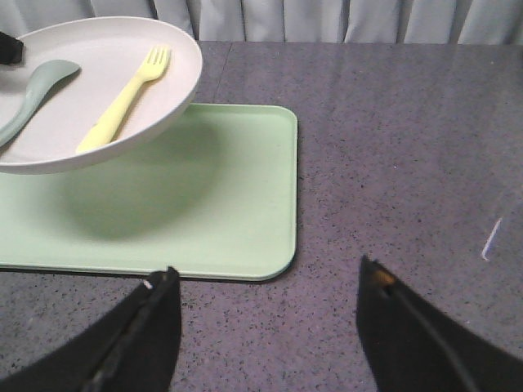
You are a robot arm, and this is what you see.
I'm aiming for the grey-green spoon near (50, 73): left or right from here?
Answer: left
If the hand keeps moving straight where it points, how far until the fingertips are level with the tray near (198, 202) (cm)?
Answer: 27.7
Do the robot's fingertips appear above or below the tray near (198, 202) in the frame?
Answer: below
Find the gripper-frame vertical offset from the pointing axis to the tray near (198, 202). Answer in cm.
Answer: 8.6 down
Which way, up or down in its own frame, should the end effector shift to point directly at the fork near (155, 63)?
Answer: up
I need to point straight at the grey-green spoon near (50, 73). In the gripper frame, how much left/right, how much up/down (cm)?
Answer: 21.0 left and 3.5 up
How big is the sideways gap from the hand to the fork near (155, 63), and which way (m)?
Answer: 0.108 left
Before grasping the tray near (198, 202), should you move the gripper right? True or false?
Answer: false
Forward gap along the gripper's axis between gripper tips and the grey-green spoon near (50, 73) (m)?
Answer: 0.314
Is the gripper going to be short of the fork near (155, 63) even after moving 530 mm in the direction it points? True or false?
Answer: false
